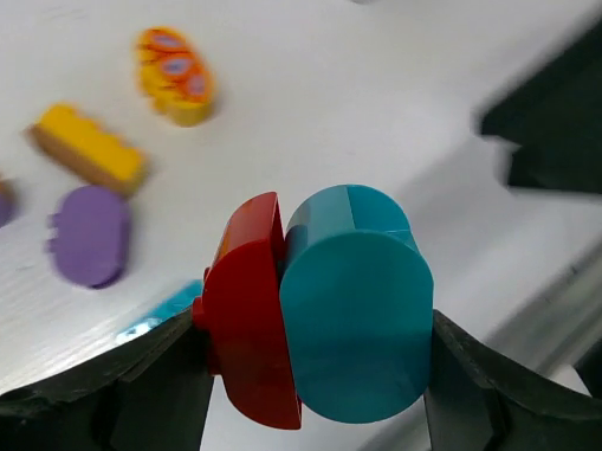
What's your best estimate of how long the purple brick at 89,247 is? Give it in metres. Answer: 0.062 metres
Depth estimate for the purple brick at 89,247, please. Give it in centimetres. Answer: 28.3 centimetres
